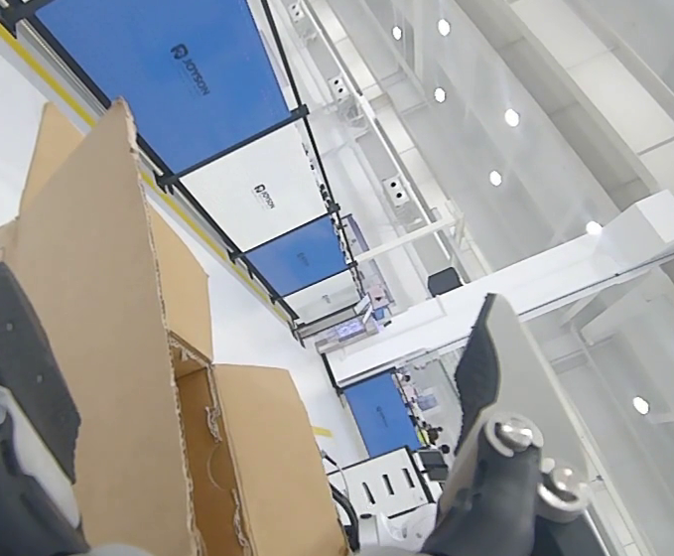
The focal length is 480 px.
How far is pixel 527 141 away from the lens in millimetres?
8169

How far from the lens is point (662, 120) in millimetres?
6789

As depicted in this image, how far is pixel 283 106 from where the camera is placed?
303.6cm

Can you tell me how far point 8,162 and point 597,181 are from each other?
794.9 centimetres

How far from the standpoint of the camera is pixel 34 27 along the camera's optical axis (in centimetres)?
197.1

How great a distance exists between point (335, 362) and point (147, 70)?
213.02 inches

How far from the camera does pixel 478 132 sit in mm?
8905

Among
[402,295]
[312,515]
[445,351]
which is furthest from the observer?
[402,295]

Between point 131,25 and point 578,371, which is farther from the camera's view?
point 578,371

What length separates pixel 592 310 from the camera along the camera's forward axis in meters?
8.54

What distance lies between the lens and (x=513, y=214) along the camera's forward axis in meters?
8.70

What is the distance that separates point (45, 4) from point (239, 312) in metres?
2.56

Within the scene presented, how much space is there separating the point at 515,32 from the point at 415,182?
108.44 inches

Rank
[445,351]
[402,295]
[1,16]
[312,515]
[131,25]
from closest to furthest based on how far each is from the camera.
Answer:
1. [312,515]
2. [1,16]
3. [131,25]
4. [445,351]
5. [402,295]

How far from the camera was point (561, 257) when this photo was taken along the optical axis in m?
7.07

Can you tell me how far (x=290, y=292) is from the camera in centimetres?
539.5

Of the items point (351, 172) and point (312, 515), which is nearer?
point (312, 515)

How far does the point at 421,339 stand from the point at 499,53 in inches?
189.74

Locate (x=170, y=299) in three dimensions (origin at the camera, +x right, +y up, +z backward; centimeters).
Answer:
(-17.0, -2.2, -47.1)

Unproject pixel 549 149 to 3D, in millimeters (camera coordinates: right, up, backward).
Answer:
(3280, 2012, -7972)

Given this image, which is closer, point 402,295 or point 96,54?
point 96,54

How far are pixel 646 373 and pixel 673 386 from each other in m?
0.44

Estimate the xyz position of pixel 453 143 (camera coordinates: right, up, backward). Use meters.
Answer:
(2.100, 2.470, -9.140)
